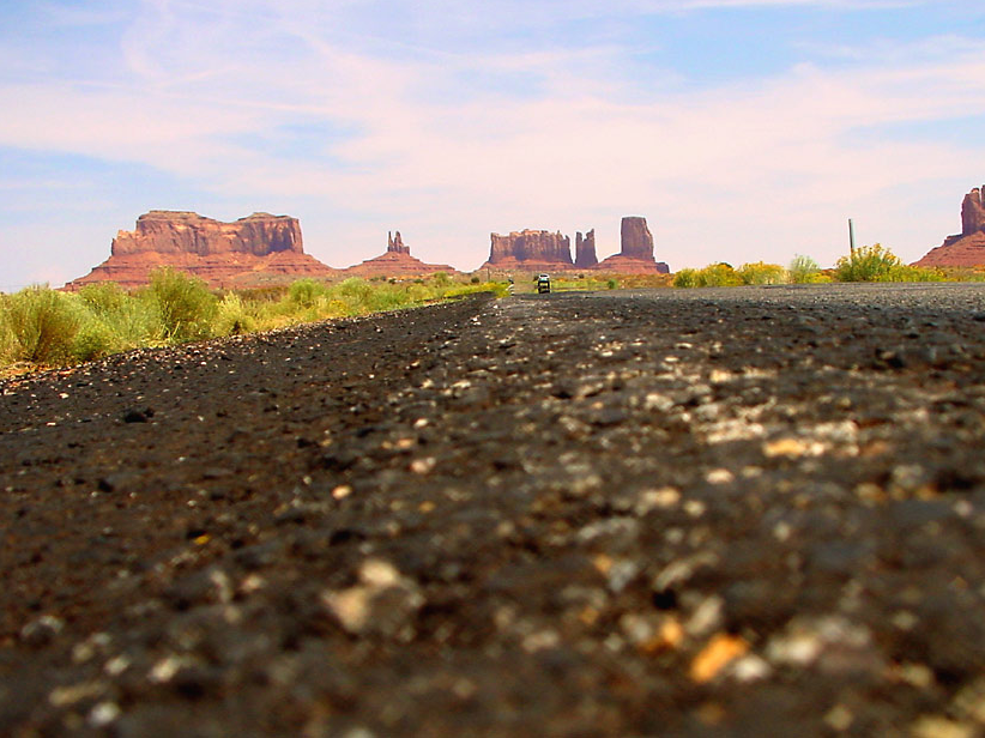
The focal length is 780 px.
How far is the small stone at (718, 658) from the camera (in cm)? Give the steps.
Opposite edges: (691, 677), (742, 638)
Real size ≈ 9.1 cm
Size in pixels = sqrt((742 - 691)^2 + (677 - 638)^2) = 64 px
Distance from the camera = focal length * real size / size in pixels = 780 * 9.1 / 64 = 110.9 cm
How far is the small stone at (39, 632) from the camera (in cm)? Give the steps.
Opposite edges: (22, 642), (61, 619)
Real size ≈ 11.1 cm
Size in pixels = sqrt((61 - 22)^2 + (642 - 619)^2) = 45 px
Distance from the camera = focal length * real size / size in pixels = 780 * 11.1 / 45 = 192.4 cm
